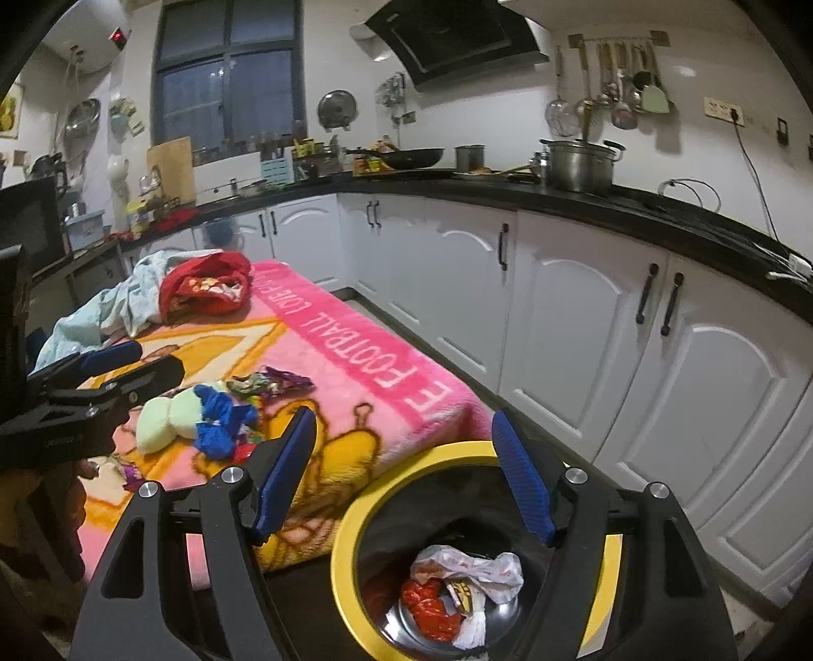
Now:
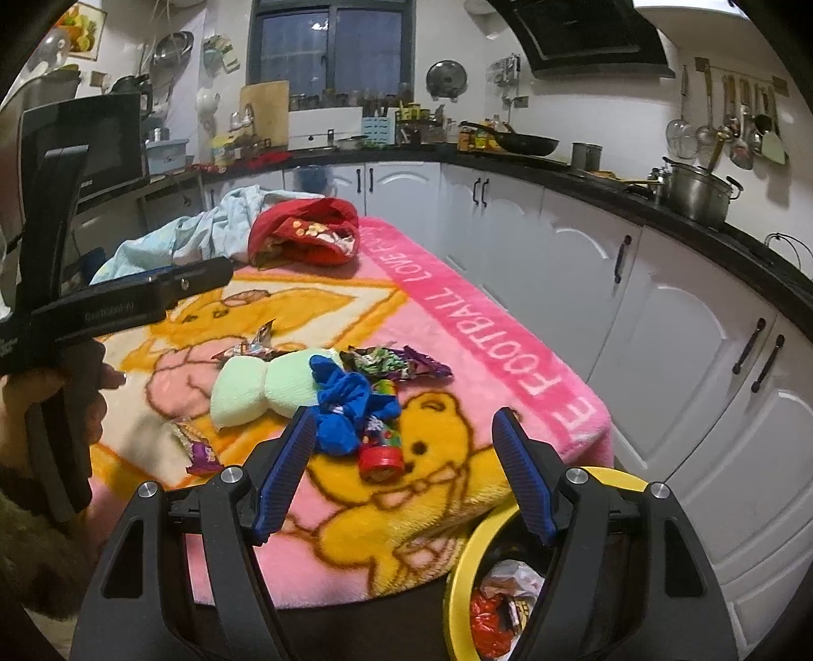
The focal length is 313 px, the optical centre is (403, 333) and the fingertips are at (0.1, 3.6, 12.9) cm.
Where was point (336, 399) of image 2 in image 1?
[213, 414]
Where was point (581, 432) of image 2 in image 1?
[435, 411]
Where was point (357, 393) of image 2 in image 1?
[226, 407]
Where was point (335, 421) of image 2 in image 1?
[214, 431]
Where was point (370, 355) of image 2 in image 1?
[248, 380]
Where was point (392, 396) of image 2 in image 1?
[255, 407]
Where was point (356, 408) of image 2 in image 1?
[225, 418]
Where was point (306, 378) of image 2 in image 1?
[196, 404]
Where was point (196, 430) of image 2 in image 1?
[127, 458]
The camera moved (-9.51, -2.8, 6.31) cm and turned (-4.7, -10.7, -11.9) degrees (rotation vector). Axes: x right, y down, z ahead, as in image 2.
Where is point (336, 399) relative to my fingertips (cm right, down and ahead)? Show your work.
Same point in image 1: (213, 414)
Lens distortion: too large to triangulate
Depth: about 23.4 cm
Right of the camera: about -5.2 cm
Down from the camera: about 5.1 cm
From the fingertips = (right, down, depth) - fingertips = (-5.2, 5.1, 23.4) - (0.1, 3.6, 12.9) = (-5.3, 1.5, 10.5) cm
Between the fingers? no
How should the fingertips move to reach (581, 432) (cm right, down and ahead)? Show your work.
Same point in image 1: (435, 411)
Lens distortion: too large to triangulate
Depth: about 25.8 cm
Right of the camera: about 17.3 cm
Down from the camera: about 9.6 cm
From the fingertips = (right, down, depth) - fingertips = (17.3, 9.6, 25.8) - (0.1, 3.6, 12.9) = (17.2, 6.0, 12.9) cm
Between the fingers? no
